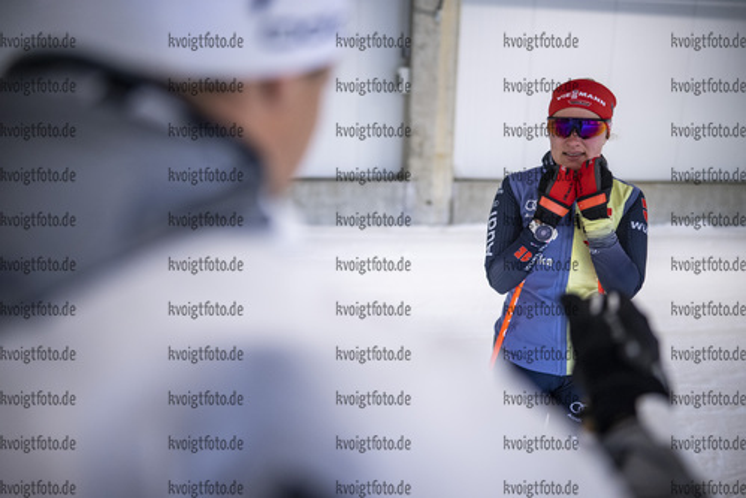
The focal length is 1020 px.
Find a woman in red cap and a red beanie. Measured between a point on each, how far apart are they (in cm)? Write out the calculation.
Woman in red cap: at (562, 238), depth ≈ 297.6 cm
Red beanie: at (583, 97), depth ≈ 297.3 cm
Gap across the image ≈ 41.3 cm
Depth gap = 297.6 - 297.3 = 0.3 cm
Straight-line distance = sqrt(gap across the image^2 + depth gap^2) = sqrt(41.3^2 + 0.3^2) = 41.3 cm
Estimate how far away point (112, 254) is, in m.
1.709
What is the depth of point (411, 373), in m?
1.826
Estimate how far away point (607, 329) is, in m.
2.223
